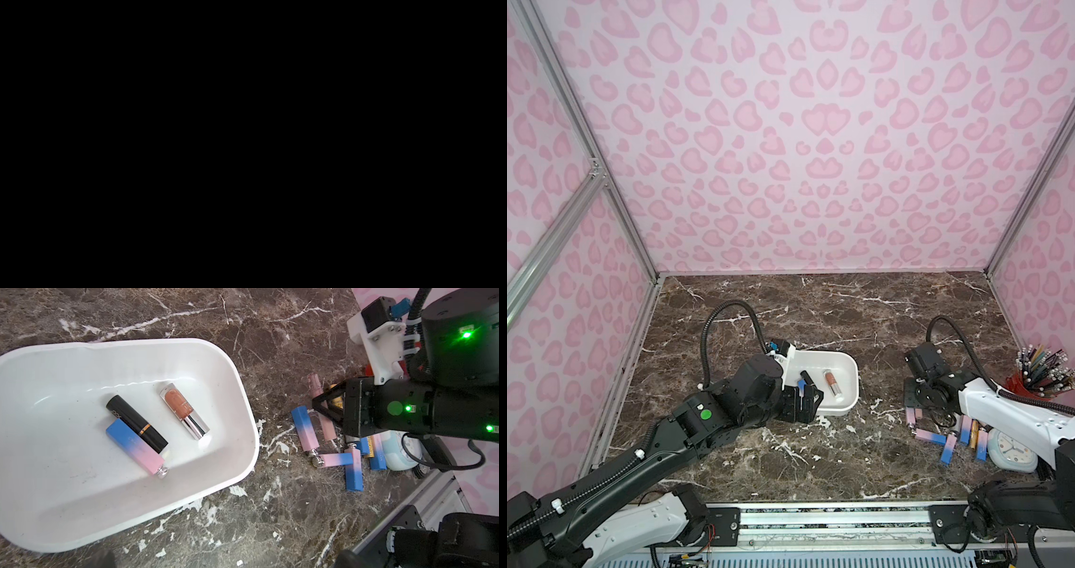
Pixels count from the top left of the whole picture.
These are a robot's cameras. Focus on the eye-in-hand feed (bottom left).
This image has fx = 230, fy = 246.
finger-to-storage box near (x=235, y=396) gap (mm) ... 218
